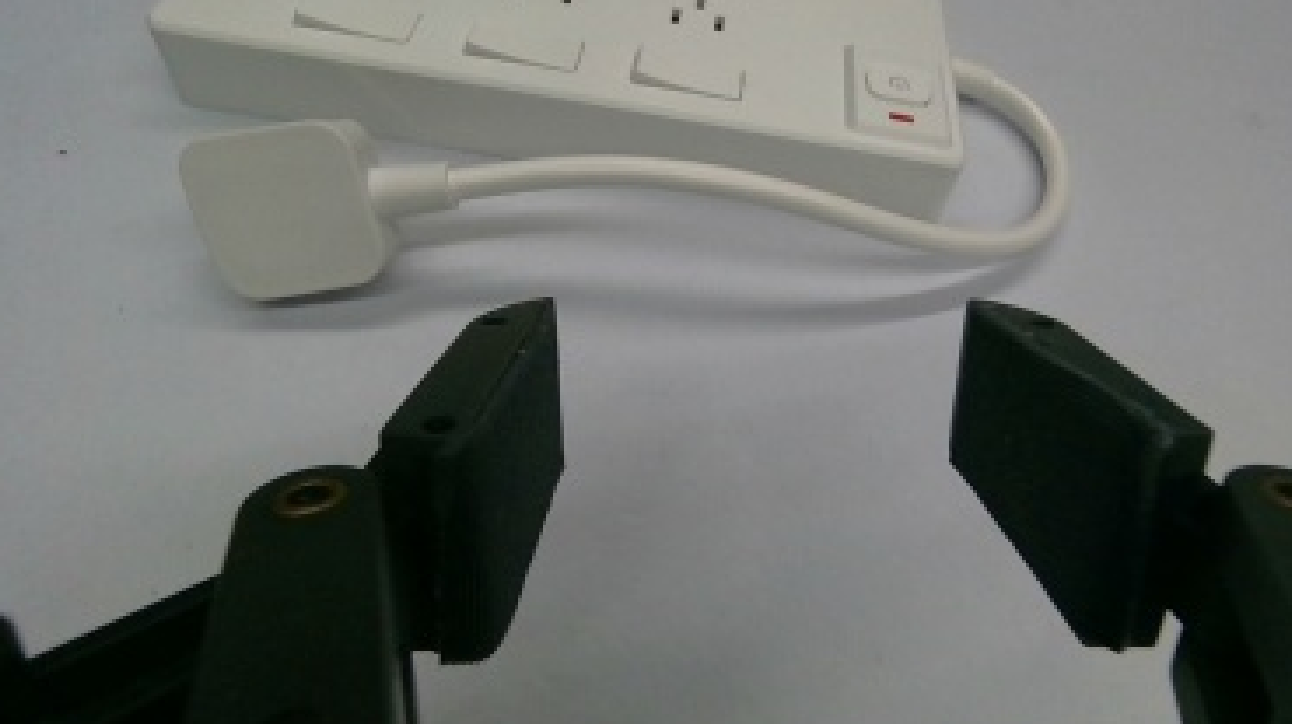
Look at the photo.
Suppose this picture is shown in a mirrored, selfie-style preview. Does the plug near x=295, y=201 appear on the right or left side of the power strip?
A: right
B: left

A

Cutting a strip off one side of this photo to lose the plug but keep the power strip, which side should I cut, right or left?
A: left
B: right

A

